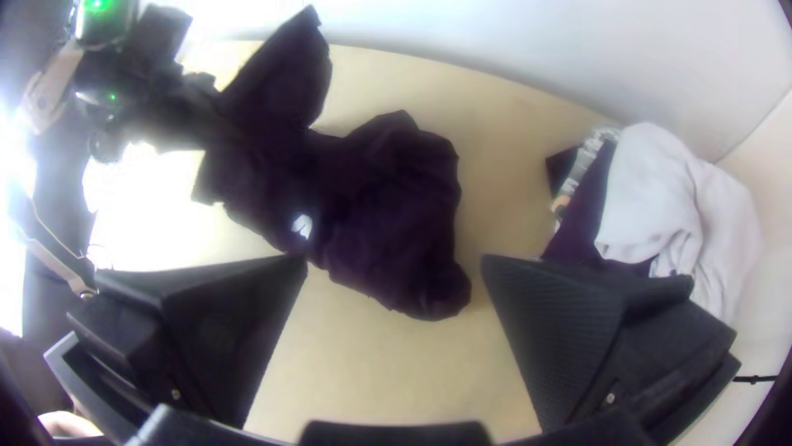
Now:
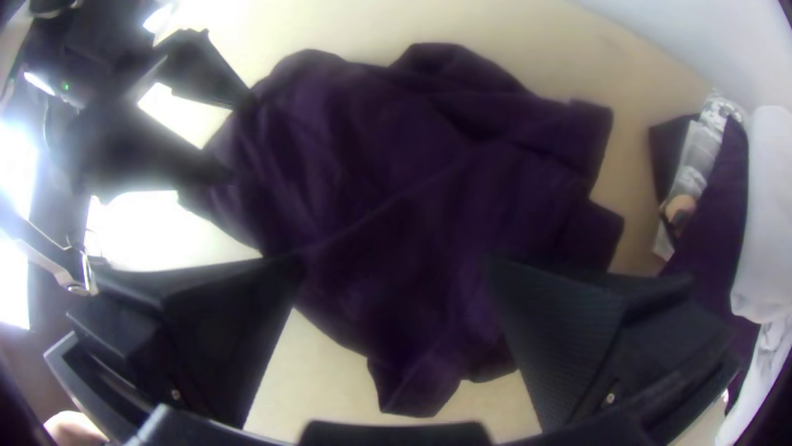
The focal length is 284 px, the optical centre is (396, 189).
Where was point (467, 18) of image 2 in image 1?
[421, 93]
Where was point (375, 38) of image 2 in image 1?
[359, 107]
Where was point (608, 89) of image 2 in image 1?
[516, 136]
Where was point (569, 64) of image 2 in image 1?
[489, 122]
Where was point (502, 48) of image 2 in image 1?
[442, 114]
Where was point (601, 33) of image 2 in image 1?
[517, 95]
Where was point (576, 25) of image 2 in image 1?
[498, 92]
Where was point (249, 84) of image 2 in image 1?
hidden
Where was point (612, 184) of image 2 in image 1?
[516, 197]
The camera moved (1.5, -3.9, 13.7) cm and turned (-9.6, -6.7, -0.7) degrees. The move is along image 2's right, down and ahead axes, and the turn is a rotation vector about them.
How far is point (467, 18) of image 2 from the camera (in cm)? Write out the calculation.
In image 1: (421, 93)
Lens distortion: too large to triangulate
Estimated depth ≈ 24.7 cm
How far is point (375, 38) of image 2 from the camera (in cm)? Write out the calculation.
In image 1: (359, 107)
Lens distortion: too large to triangulate
Estimated depth ≈ 26.4 cm
